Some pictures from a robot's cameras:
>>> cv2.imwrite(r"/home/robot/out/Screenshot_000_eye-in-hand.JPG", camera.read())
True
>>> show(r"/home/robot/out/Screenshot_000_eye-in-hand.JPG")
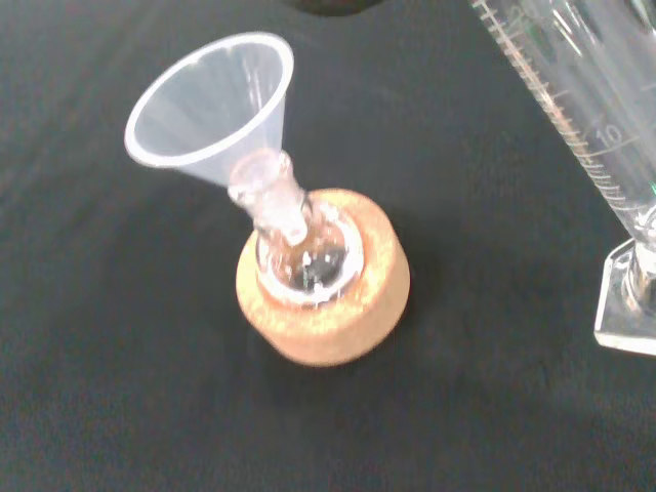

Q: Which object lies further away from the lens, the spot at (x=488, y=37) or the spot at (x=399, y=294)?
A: The more distant is the spot at (x=488, y=37).
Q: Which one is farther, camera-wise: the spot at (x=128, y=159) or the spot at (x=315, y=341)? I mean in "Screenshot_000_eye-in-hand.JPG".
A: The spot at (x=128, y=159) is the more distant one.
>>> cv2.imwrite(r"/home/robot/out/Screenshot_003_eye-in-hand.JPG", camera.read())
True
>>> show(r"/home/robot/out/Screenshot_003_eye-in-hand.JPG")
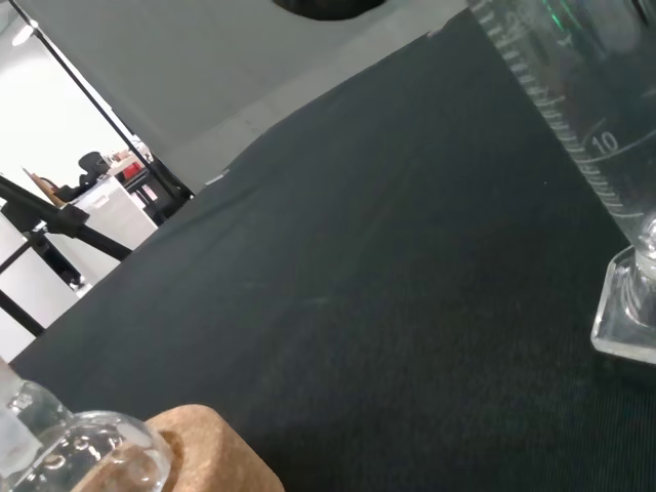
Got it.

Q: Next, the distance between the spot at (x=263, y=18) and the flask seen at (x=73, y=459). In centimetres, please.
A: About 163.6 cm, straight-line.
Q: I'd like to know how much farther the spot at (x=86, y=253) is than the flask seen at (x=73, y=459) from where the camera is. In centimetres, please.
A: The gap is 272.5 cm.
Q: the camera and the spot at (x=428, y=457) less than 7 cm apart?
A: no
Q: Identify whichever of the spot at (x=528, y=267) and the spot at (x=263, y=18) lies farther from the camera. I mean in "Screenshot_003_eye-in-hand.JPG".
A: It would be the spot at (x=263, y=18).
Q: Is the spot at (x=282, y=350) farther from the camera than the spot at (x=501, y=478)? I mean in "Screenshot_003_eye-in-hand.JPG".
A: yes
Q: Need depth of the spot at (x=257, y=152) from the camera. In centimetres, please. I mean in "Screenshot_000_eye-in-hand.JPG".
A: The spot at (x=257, y=152) sits about 21.6 cm away.
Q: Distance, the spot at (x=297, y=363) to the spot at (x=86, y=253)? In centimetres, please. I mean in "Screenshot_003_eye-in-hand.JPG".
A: Approximately 285.5 cm.
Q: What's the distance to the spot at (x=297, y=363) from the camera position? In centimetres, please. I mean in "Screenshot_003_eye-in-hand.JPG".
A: That's 24.5 cm.
